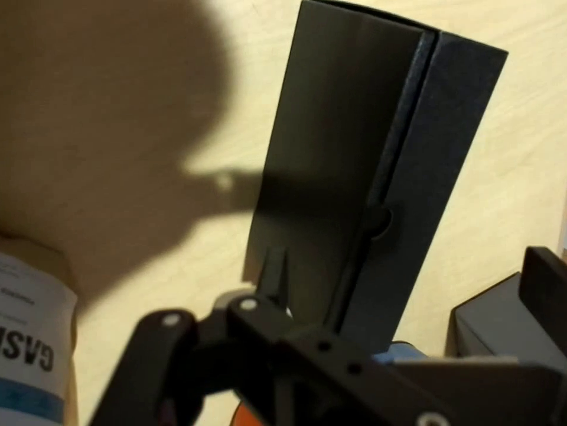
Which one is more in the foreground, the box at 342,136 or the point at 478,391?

the point at 478,391

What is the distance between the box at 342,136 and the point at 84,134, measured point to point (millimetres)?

171 mm

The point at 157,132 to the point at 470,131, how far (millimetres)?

206 mm

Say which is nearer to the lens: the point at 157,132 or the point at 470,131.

the point at 470,131

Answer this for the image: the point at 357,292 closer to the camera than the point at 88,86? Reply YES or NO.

YES

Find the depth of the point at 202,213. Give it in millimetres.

354 mm

